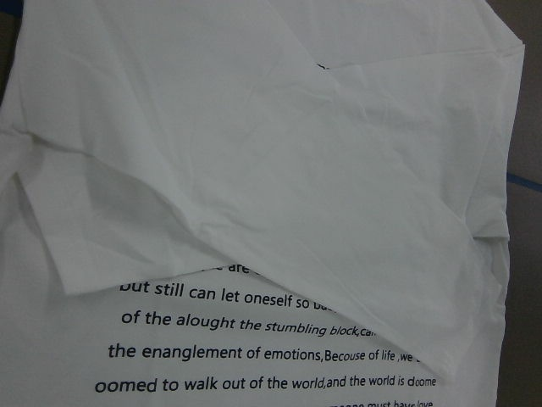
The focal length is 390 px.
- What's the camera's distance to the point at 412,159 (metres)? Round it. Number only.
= 0.39
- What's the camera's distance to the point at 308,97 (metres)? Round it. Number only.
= 0.33
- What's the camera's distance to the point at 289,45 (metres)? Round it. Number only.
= 0.33
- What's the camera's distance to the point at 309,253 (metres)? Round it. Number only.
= 0.33
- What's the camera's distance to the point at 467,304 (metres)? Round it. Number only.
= 0.41
